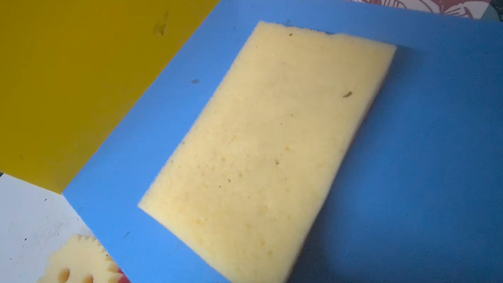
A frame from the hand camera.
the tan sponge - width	2.7 inches
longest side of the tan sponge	4.5 inches
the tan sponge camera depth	4.0 inches
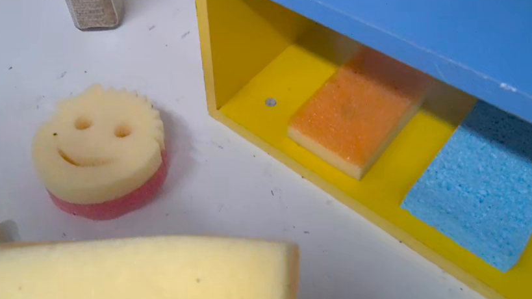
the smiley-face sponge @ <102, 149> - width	3.9 inches
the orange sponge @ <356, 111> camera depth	13.5 inches
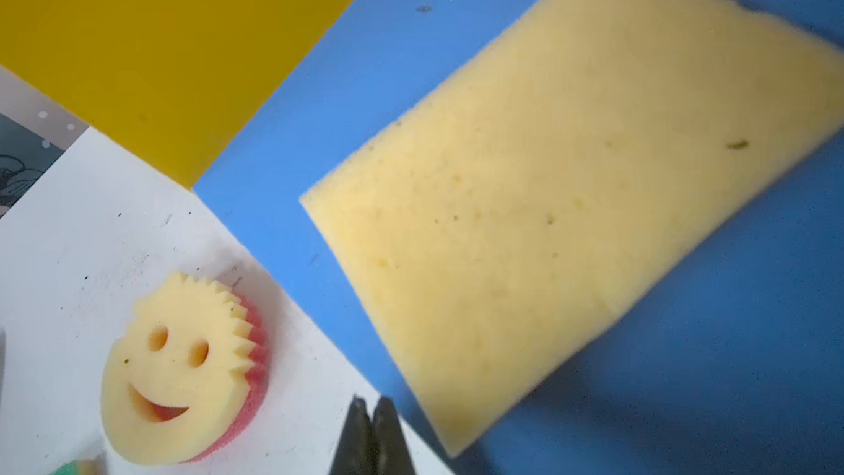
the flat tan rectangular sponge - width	3.0 inches
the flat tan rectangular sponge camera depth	4.1 inches
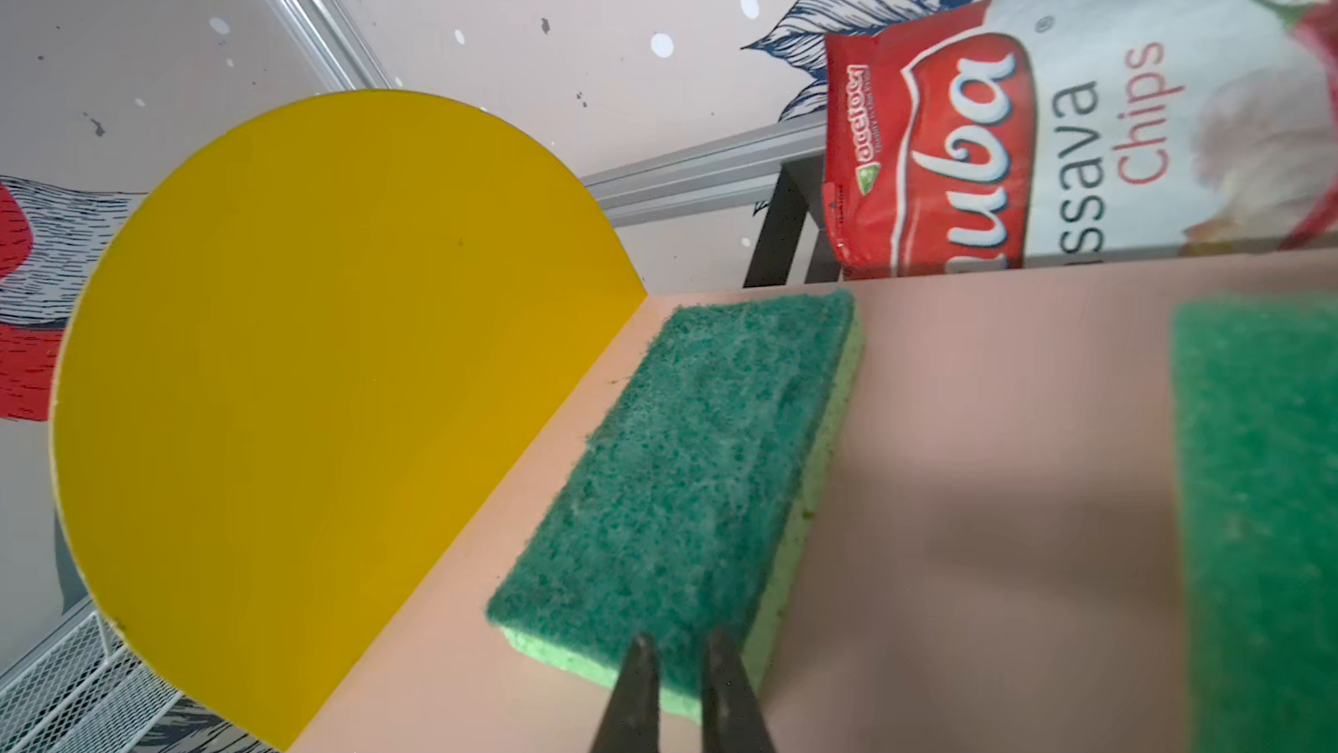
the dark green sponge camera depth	5.6 inches
